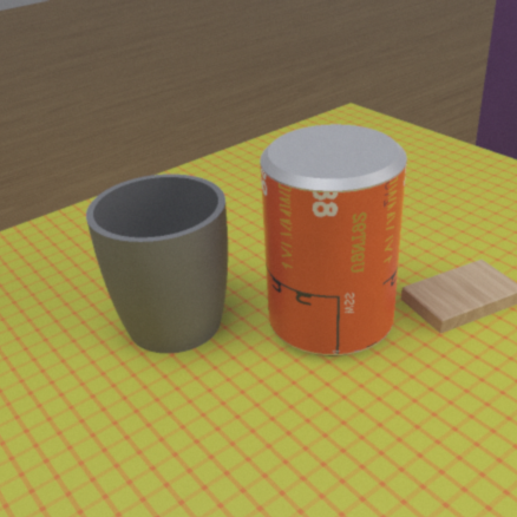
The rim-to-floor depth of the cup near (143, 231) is 7.6 centimeters.
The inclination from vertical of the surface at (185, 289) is 4°.
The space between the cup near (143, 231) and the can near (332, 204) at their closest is 2.0 centimeters.
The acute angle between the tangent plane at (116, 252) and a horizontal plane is 89°.
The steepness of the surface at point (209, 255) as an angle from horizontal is 88°.
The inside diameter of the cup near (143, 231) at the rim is 6.8 centimeters.
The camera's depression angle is 33°.
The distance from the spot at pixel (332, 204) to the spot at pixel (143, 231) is 13.7 centimeters.
